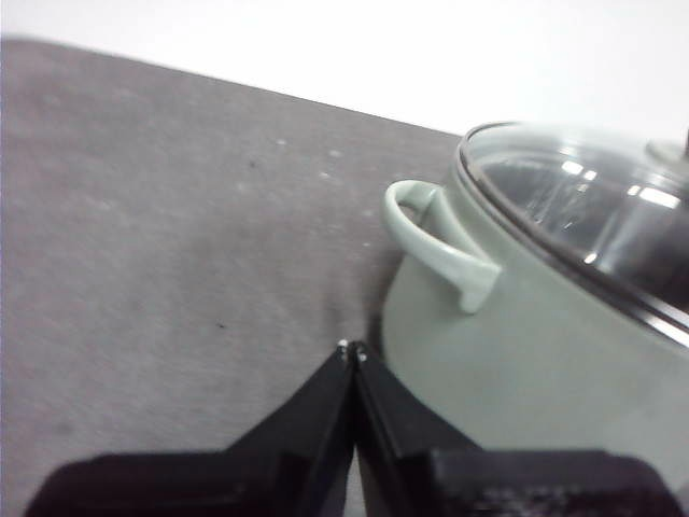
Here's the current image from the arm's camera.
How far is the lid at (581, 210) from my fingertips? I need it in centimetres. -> Looks like 26.1 centimetres.
